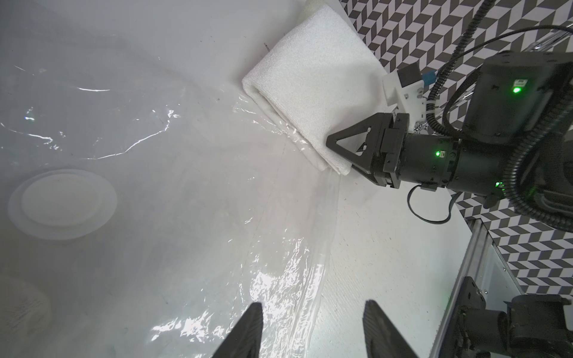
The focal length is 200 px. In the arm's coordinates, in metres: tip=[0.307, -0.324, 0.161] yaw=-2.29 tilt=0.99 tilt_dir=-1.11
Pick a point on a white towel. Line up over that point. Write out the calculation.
White towel: pixel (313, 85)
Where the gripper would land: (229, 289)
Gap right in the picture ≈ 0.077 m
Gap up in the picture ≈ 0.259 m
Picture right, in the arm's axes = (cos(yaw), sin(yaw)) = (cos(-2.29), sin(-2.29)) = (-0.659, -0.752)
Picture up, in the arm's axes = (-sin(yaw), cos(yaw)) = (0.752, -0.659)
Move = gap right × picture right + gap up × picture up = 0.077 × (-0.659, -0.752) + 0.259 × (0.752, -0.659) = (0.144, -0.229) m
New position = tip + move = (0.307, -0.324) + (0.144, -0.229) = (0.451, -0.553) m
Length of the move = √(0.144² + (-0.229)²) = 0.271 m
Lined up to begin with (within 0.02 m)? 0.271 ≥ 0.02, so no
